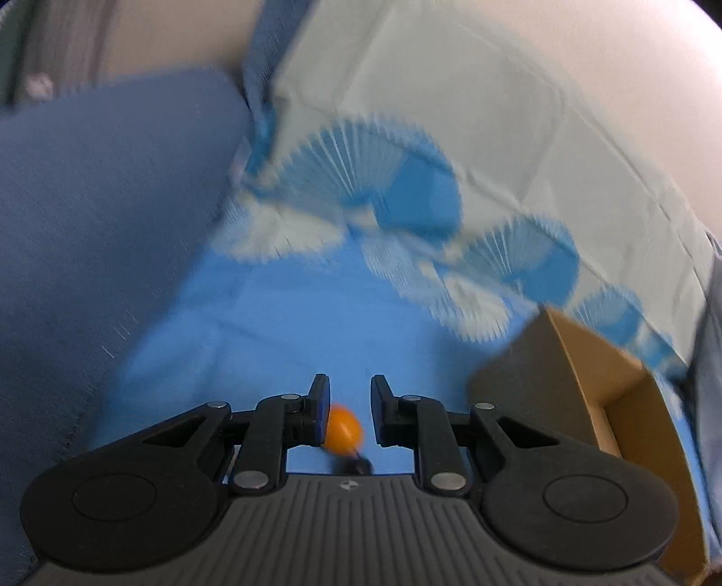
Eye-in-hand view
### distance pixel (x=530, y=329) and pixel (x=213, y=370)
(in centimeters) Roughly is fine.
30 centimeters.

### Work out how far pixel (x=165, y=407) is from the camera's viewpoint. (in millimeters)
219 millimeters.

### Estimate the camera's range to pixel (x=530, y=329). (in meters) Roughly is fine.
0.30 meters.

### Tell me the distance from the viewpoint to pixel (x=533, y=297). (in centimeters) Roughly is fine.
56 centimeters.

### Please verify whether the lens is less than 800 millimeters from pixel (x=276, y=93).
Yes.

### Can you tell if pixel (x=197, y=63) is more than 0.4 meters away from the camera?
Yes.

